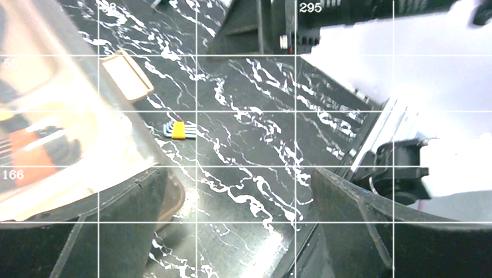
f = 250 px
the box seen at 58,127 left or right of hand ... left
